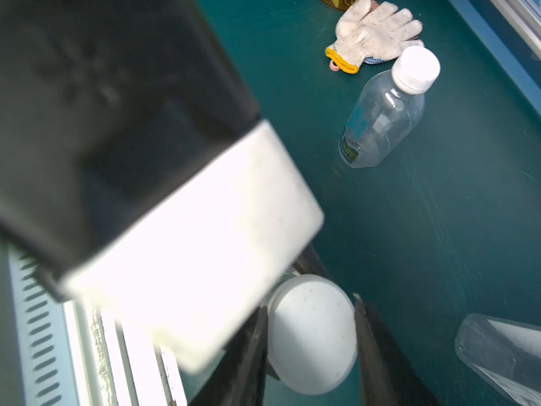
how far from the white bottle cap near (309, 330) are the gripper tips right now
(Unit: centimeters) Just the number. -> 0.4
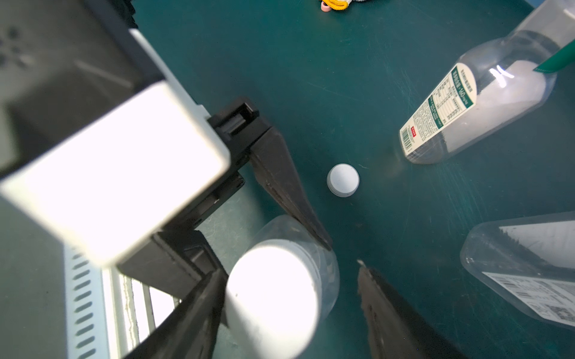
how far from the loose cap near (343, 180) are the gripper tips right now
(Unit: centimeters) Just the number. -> 18.9
